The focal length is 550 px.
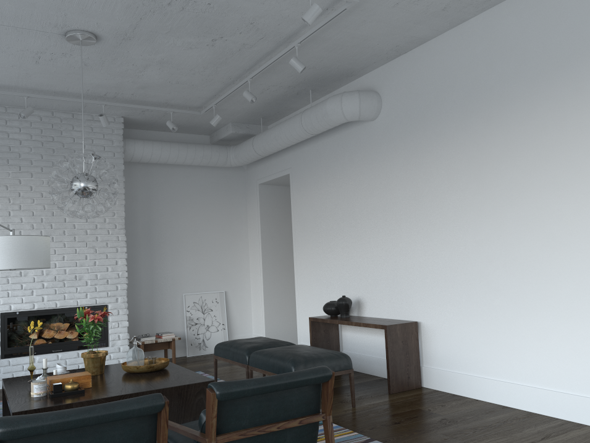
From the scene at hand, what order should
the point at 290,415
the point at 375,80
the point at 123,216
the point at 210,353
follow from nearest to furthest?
the point at 290,415 < the point at 375,80 < the point at 123,216 < the point at 210,353

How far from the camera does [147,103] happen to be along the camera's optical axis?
6583mm

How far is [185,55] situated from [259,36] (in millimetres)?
794

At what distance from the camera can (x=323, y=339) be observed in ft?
20.3

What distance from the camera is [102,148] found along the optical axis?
6.92 metres

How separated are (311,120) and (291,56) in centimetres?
91

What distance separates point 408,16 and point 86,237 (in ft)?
14.8

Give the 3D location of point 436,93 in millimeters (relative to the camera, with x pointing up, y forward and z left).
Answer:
(1170, 5020, -1299)

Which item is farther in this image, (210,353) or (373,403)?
(210,353)

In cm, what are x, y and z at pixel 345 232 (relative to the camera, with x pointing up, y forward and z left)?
(-13, 627, -57)

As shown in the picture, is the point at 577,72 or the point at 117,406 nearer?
the point at 117,406

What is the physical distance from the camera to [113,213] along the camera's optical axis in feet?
22.7

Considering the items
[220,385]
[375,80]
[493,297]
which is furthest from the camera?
[375,80]

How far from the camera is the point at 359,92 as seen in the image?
18.6 feet

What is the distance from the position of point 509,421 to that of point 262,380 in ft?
7.61

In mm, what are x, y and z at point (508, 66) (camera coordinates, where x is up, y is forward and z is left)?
(1230, 4342, -1694)

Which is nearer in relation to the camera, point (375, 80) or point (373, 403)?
point (373, 403)

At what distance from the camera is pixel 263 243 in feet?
26.7

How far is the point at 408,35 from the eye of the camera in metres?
4.96

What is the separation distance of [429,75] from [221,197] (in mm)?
4105

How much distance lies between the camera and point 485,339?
14.9 ft

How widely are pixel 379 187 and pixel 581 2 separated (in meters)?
2.51

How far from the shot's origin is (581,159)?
12.5 ft
